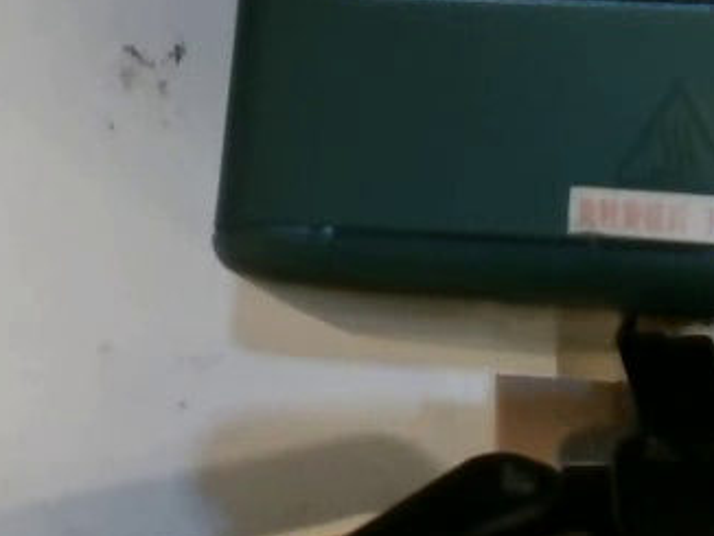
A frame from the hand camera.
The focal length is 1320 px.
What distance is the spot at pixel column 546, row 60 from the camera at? The spot at pixel column 546, row 60 sits about 17.8 centimeters away.
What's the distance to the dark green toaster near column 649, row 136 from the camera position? It's roughly 17.4 centimeters from the lens.
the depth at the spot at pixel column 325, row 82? 18.3 centimeters or so.
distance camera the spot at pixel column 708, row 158 It's about 17.2 centimeters away.
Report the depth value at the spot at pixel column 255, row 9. It's 18.8 centimeters away.
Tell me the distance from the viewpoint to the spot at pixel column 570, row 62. Somewhere near 17.7 centimeters.
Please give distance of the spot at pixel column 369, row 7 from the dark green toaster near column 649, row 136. It's about 4.3 centimeters.
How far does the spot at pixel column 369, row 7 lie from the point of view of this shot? Its depth is about 18.3 centimeters.
